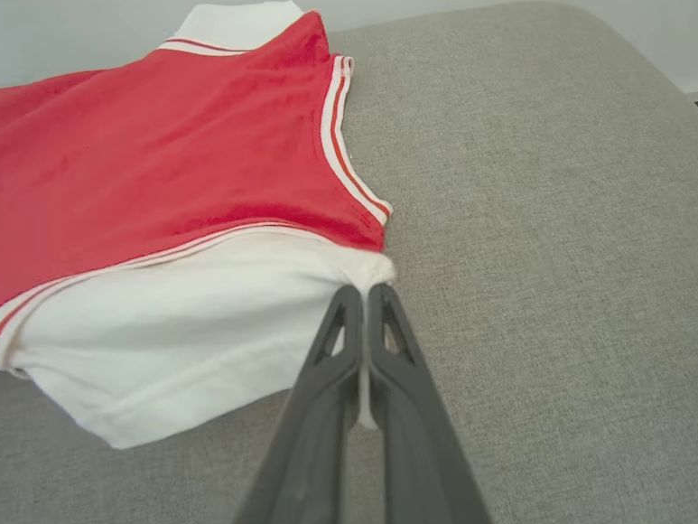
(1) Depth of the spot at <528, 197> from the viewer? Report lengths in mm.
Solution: 258 mm
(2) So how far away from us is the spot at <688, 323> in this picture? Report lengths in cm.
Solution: 20.7 cm
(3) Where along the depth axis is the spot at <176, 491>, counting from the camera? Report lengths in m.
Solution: 0.191 m
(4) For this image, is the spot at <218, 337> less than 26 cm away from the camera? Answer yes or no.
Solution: yes
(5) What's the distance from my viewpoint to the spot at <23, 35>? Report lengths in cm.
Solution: 53.2 cm
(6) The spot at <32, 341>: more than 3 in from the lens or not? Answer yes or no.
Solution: yes
